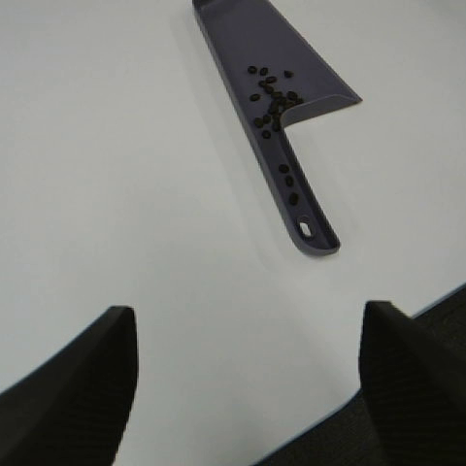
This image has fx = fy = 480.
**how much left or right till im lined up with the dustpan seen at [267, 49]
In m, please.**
0.028 metres to the right.

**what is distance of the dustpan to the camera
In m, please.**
0.491 metres.

